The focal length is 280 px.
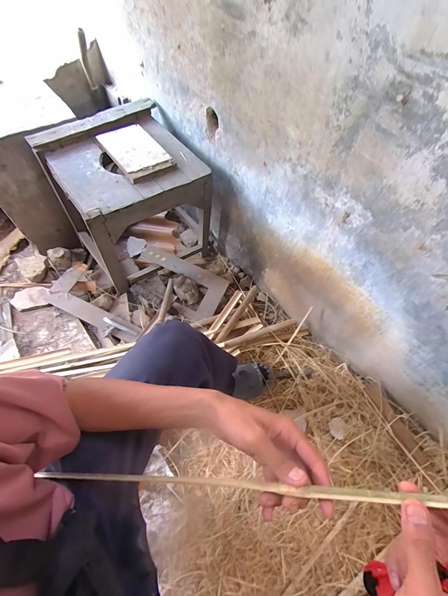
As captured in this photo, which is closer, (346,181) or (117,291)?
(346,181)

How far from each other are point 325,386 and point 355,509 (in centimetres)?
32.4

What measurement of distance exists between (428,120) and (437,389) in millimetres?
630

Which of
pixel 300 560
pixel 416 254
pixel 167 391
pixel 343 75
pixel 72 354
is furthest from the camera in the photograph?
pixel 72 354

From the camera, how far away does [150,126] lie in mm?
1001

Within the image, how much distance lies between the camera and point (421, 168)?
495 mm

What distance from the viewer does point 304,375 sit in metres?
0.954

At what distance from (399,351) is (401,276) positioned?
0.786 feet

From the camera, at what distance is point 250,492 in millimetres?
767

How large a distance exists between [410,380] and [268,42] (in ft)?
2.972

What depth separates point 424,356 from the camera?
0.706m

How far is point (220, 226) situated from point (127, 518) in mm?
963

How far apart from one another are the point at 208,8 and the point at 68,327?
102.1cm

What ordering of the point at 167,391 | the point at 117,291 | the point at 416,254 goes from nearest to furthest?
the point at 167,391
the point at 416,254
the point at 117,291

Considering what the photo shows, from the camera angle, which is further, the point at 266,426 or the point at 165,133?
the point at 165,133

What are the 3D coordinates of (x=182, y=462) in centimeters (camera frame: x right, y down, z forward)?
(-12.0, 48.0, 81.9)

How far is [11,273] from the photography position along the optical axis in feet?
3.659

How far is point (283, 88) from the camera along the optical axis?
61.9cm

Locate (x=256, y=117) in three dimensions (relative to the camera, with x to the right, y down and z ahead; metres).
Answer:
(0.082, -0.461, 0.716)

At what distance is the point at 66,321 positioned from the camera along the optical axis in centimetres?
102.6

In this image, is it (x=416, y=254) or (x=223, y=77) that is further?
(x=223, y=77)

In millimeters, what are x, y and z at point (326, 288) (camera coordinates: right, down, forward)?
(316, -29, 870)

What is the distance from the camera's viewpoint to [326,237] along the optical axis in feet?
2.456
